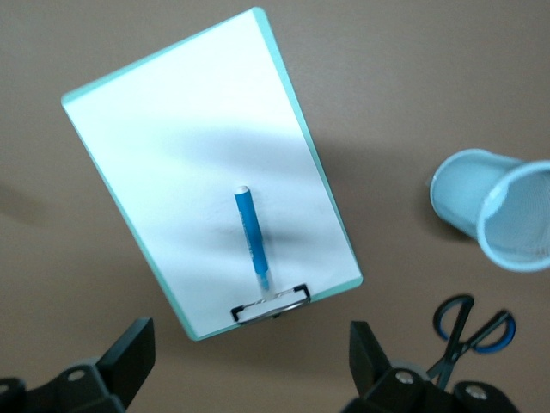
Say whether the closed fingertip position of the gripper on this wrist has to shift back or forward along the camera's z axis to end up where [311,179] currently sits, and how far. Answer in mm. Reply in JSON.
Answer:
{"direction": "forward", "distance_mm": 188}

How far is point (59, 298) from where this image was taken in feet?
1.307

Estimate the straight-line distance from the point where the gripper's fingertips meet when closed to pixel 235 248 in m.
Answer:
0.214

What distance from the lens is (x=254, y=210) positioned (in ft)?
1.164

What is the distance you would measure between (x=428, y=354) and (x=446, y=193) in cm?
22.0

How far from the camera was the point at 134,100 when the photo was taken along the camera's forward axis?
1.092 feet

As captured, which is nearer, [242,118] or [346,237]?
[242,118]

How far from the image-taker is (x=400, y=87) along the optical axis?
1.073ft

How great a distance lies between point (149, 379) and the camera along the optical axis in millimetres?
429

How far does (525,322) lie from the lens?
1.301 feet

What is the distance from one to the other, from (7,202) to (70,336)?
7.04 inches

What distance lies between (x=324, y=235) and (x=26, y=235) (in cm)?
33.9

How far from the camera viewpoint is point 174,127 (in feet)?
1.113

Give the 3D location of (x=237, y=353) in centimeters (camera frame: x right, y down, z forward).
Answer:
(-5.0, 18.2, 41.6)

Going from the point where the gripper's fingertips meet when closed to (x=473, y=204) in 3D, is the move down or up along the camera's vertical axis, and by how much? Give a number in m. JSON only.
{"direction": "up", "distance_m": 0.063}

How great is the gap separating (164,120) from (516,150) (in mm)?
363

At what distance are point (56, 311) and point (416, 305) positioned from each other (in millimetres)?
436

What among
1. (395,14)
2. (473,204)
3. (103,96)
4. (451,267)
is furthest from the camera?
(451,267)

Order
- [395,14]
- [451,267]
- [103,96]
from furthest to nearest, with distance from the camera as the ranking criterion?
[451,267], [103,96], [395,14]

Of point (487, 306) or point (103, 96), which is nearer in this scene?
point (103, 96)

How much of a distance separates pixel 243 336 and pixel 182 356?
84 millimetres

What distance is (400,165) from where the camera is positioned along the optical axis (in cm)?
34.8

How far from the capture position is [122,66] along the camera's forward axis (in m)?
0.326

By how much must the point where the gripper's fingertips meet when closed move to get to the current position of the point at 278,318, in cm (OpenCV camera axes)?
(1.2, 7.4, 23.7)

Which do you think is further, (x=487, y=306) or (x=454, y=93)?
(x=487, y=306)

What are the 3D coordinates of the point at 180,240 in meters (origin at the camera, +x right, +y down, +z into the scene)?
(-0.109, 0.036, 0.373)

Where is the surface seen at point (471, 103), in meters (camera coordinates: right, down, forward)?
(0.194, -0.104, 0.329)
